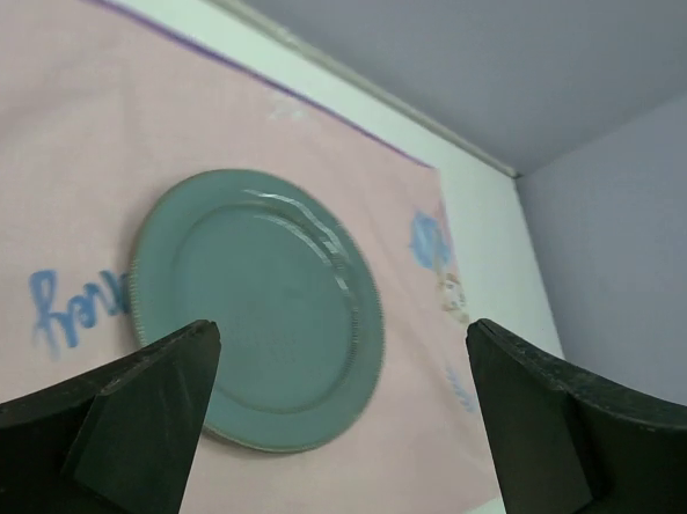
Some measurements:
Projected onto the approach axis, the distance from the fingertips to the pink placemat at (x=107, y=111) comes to 8 in.
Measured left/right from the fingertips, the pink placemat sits 7 in left.
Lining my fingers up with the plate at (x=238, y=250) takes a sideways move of 3 in left.
